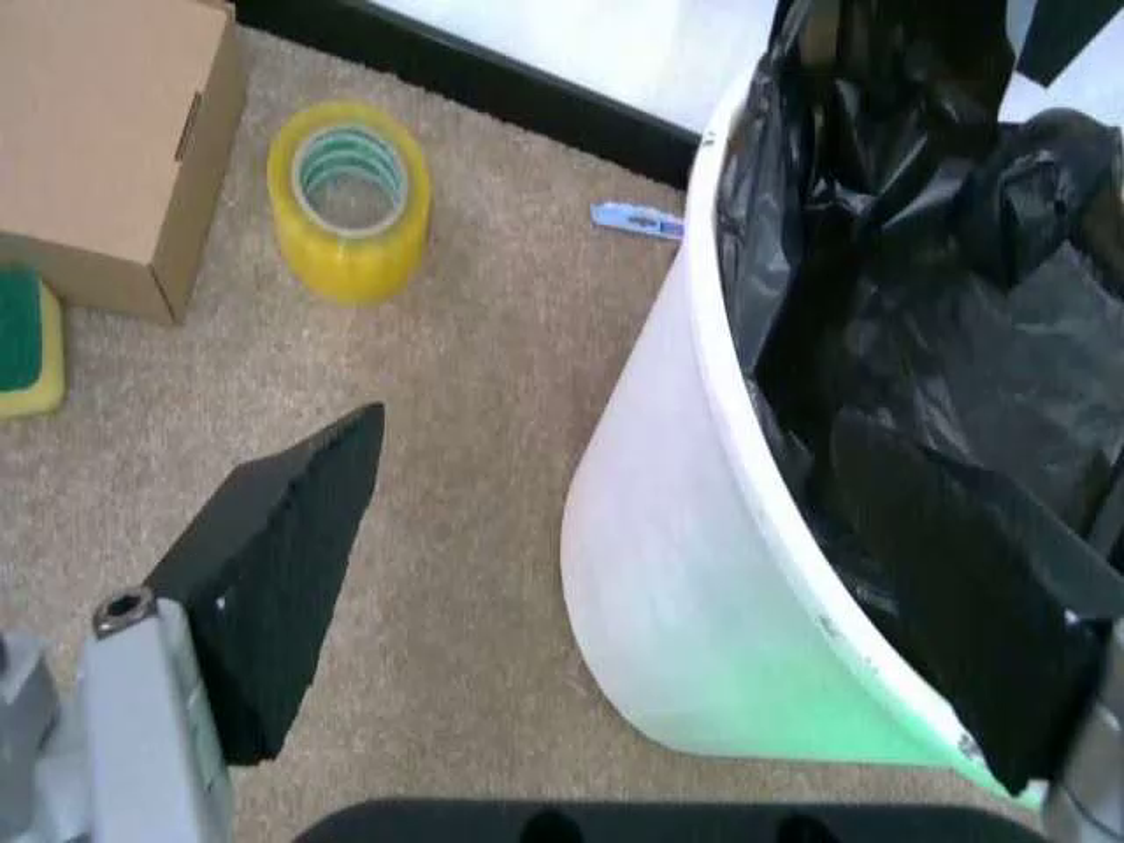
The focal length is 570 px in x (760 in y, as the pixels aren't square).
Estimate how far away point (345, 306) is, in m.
0.45
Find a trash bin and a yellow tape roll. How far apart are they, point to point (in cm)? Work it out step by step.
Trash bin: pixel (724, 636), depth ≈ 24.5 cm
Yellow tape roll: pixel (334, 139), depth ≈ 46.1 cm
Offset across the image ≈ 35.2 cm
Depth offset = 46.1 − 24.5 = 21.6 cm
Straight-line distance = √(offset across the image² + depth offset²) = √(35.2² + 21.6²) = 41.3 cm
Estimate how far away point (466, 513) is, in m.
0.43
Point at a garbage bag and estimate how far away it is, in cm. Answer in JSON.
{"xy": [922, 253], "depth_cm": 30.1}
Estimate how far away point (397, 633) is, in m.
0.39
